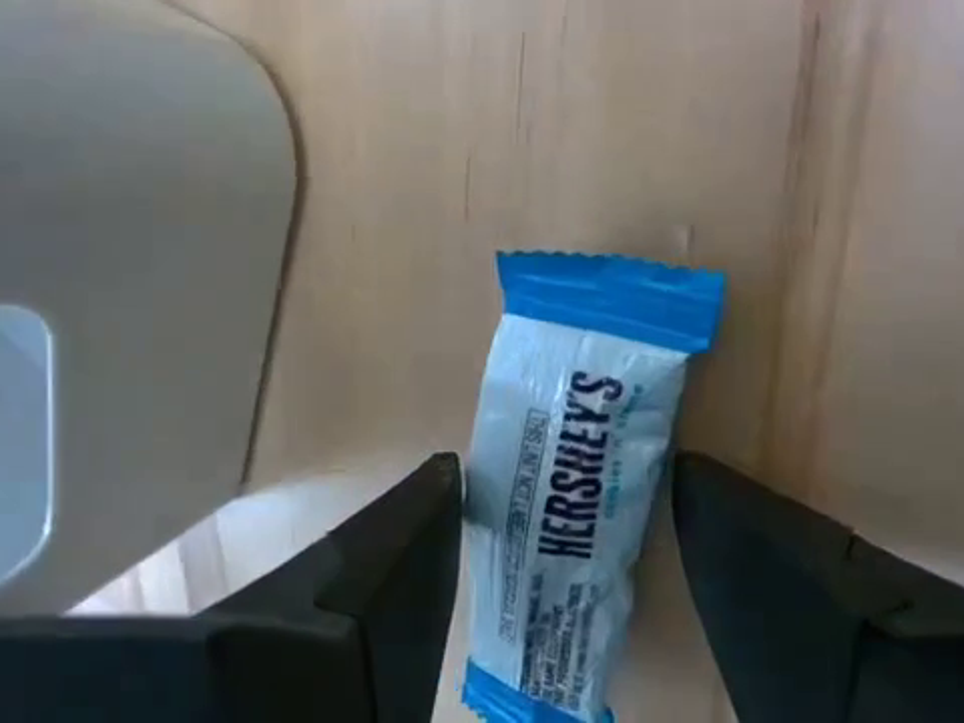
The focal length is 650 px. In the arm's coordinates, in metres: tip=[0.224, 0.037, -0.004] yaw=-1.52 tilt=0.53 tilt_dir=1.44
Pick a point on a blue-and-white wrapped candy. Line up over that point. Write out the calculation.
Blue-and-white wrapped candy: pixel (571, 501)
Going straight down, the gripper lands at: (571, 481)
Gap right in the picture ≈ 0.004 m
Gap up in the picture ≈ 0.001 m
Picture right, in the arm's axes = (cos(yaw), sin(yaw)) = (cos(-1.52), sin(-1.52)) = (0.051, -0.999)
Picture up, in the arm's axes = (-sin(yaw), cos(yaw)) = (0.999, 0.051)
Move = gap right × picture right + gap up × picture up = 0.004 × (0.051, -0.999) + 0.001 × (0.999, 0.051) = (0.001, -0.004) m
Goal = tip + move = (0.224, 0.037) + (0.001, -0.004) = (0.225, 0.033) m
Length of the move = √(0.001² + (-0.004)²) = 0.004 m
Already lined up (within 0.02 m)? 0.004 < 0.02, so yes
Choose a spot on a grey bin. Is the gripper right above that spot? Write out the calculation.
Grey bin: pixel (65, 282)
Going straight down, the gripper lands at: (571, 481)
Gap right in the picture ≈ -0.065 m
Gap up in the picture ≈ 0.033 m
Picture right, in the arm's axes = (cos(yaw), sin(yaw)) = (cos(-1.52), sin(-1.52)) = (0.051, -0.999)
Picture up, in the arm's axes = (-sin(yaw), cos(yaw)) = (0.999, 0.051)
Move = gap right × picture right + gap up × picture up = -0.065 × (0.051, -0.999) + 0.033 × (0.999, 0.051) = (0.030, 0.067) m
Goal = tip + move = (0.224, 0.037) + (0.030, 0.067) = (0.254, 0.104) m
Length of the move = √(0.030² + 0.067²) = 0.073 m
Lined up (within 0.02 m)? 0.073 ≥ 0.02, so no
